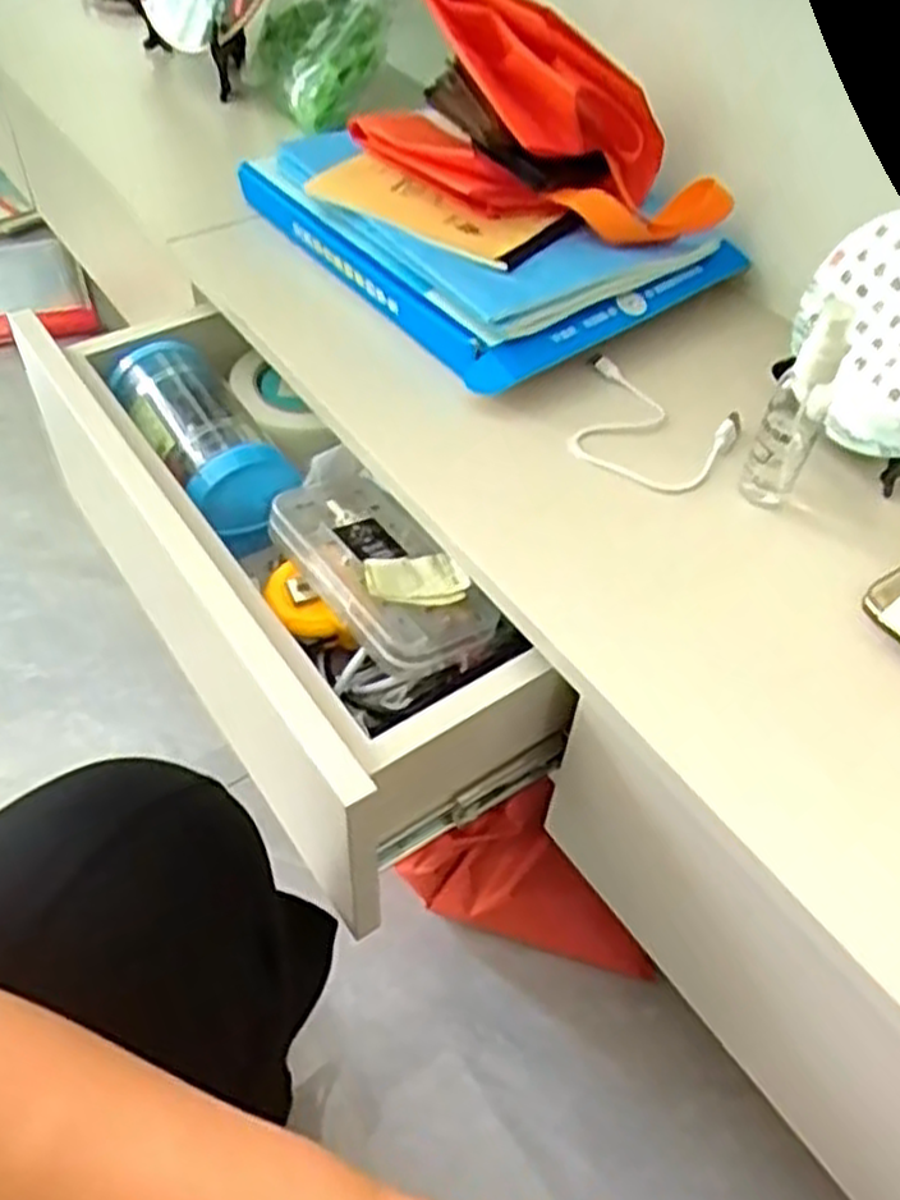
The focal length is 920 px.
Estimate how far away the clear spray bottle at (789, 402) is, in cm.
53.5
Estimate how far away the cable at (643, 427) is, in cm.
60.7
